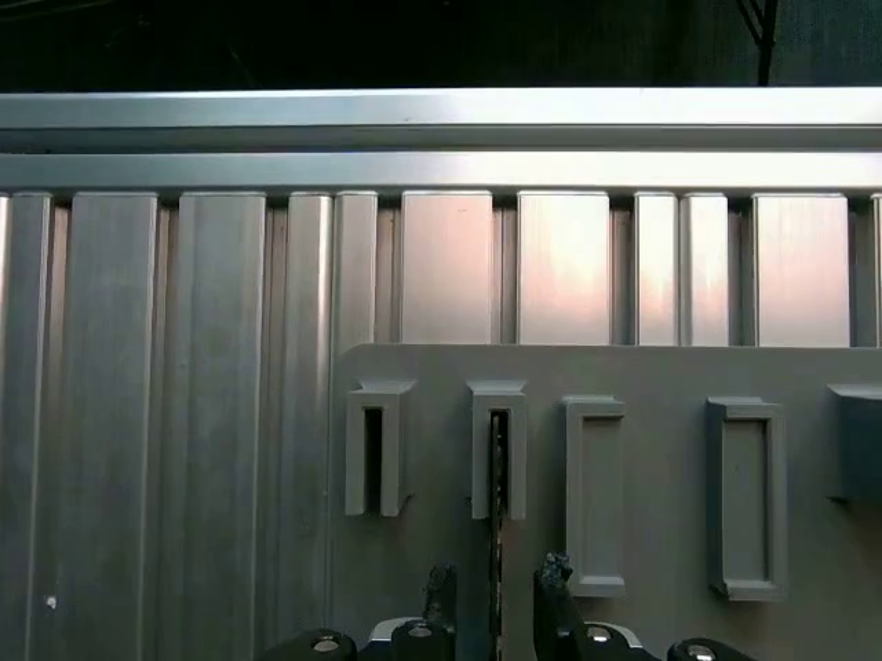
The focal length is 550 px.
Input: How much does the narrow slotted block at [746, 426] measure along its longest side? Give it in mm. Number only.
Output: 60
